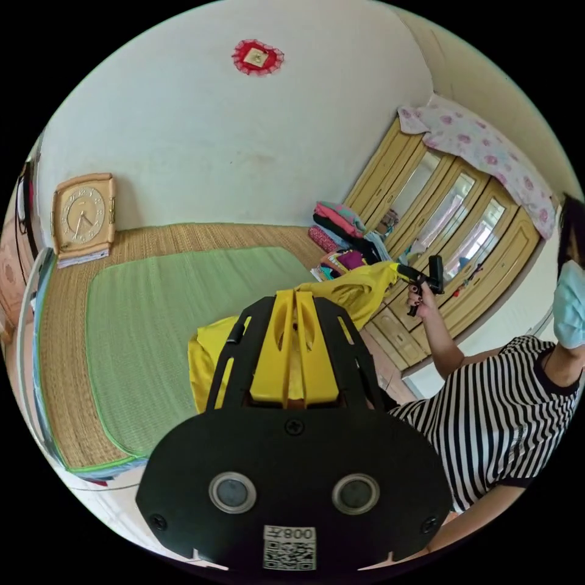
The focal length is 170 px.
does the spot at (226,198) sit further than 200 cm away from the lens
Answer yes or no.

No.

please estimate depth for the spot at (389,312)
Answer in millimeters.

Estimated at 1416 mm.

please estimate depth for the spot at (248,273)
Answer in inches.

Around 29.0 in.

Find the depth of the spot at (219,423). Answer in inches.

Approximately 1.8 in.

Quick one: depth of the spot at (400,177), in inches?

41.8 in, roughly.

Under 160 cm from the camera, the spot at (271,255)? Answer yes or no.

Yes.

